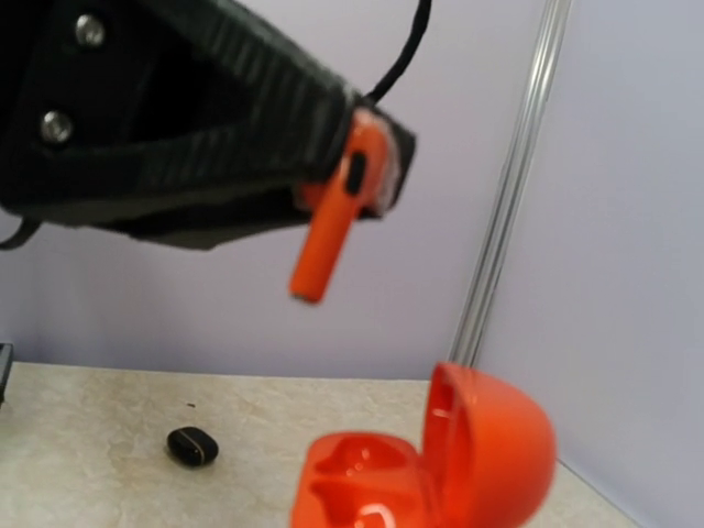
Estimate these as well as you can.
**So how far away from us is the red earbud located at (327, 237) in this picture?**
8.1 cm

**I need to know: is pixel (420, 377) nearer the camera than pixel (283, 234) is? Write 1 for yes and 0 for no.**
0

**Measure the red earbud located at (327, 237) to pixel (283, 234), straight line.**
73.1 cm

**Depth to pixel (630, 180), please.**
73.3 cm

